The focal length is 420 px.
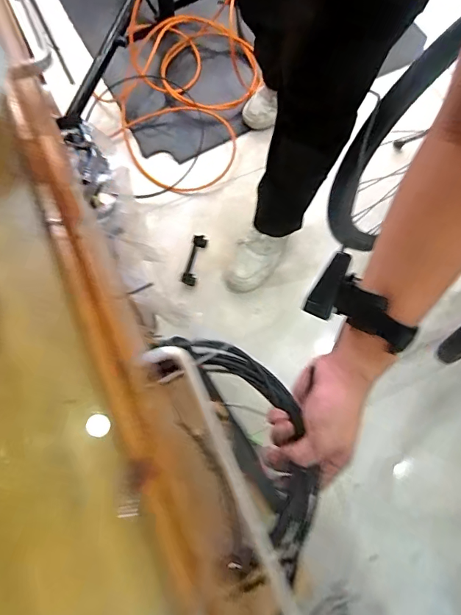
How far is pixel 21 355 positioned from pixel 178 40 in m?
1.325

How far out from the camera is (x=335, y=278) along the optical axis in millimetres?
421

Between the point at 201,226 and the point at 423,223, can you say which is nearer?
the point at 423,223

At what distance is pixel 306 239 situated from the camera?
1.054 m

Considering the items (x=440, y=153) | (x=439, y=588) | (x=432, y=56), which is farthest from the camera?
(x=439, y=588)

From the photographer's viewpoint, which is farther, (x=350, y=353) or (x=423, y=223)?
(x=350, y=353)

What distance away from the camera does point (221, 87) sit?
1.158 meters

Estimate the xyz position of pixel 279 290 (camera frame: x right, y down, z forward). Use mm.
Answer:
(123, -46, 1056)

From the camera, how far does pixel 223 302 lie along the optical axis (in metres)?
1.014

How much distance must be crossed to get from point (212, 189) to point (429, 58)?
63.2 cm

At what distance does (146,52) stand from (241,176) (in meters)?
0.453

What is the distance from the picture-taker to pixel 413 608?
0.860 metres

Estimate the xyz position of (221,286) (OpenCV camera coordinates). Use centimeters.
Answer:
(-2.1, -5.3, 100.8)

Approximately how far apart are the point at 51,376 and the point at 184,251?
0.862m

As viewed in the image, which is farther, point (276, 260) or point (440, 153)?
point (276, 260)

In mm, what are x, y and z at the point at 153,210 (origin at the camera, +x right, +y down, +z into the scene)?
(-201, -255, 1065)

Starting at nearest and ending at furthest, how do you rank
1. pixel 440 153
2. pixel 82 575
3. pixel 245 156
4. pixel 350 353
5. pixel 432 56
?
pixel 82 575 → pixel 440 153 → pixel 350 353 → pixel 432 56 → pixel 245 156

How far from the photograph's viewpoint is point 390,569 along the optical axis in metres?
0.891

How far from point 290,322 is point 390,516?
1.479 feet

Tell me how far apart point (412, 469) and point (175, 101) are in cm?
112.4

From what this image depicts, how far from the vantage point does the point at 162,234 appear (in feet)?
3.432

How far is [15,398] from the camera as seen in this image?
7.30 inches

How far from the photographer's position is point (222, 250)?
103.6 centimetres
